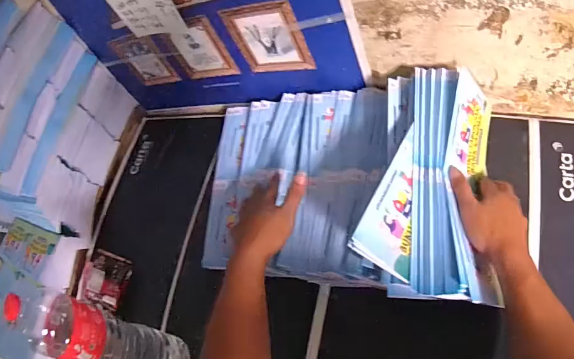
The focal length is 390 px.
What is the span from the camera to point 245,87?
720mm

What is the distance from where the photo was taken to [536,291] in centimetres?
31.3

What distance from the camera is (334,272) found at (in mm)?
486

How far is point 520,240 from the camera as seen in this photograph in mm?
362

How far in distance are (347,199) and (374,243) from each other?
13.9 centimetres

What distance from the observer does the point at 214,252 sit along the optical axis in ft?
2.030

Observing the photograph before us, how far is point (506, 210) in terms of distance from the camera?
0.388 m

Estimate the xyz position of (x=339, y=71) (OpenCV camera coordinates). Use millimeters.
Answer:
(80, -176, 609)

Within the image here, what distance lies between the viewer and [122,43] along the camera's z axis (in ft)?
2.297

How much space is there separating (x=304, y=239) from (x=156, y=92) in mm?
516

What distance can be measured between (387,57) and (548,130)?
279 mm

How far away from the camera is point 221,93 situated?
2.497 feet

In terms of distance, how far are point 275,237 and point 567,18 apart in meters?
0.463

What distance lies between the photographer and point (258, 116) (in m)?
0.697

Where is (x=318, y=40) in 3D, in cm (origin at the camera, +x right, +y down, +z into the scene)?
(3.9, -21.3, 56.9)

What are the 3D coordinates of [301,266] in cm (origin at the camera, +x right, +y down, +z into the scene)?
(1.8, 11.6, 51.1)
